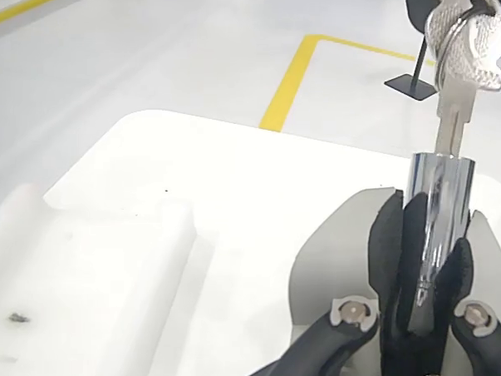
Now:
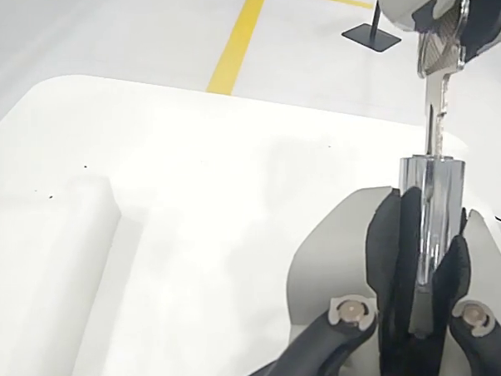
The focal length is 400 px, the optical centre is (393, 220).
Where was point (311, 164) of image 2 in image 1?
hidden
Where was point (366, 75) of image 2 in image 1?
[406, 120]
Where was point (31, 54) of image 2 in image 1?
[102, 88]
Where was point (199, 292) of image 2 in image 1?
[263, 310]
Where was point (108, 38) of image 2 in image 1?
[171, 78]
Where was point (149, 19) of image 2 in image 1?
[209, 63]
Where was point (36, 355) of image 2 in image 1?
[124, 353]
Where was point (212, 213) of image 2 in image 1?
[275, 239]
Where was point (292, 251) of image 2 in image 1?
hidden
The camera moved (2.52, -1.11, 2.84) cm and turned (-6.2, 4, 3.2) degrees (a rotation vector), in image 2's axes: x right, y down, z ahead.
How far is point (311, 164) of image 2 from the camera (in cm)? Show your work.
Match in image 1: hidden, so can't triangulate
Estimated depth ≈ 51.1 cm
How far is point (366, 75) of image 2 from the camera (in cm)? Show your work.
Match in image 1: (406, 120)
Lens distortion: small
Corrected for the turn = (406, 120) rotated by (6.2, -4, -3.2) degrees = (371, 73)
Disparity in x = 371 − 366 = 5 px, too small to triangulate
Estimated depth ≈ 206.2 cm
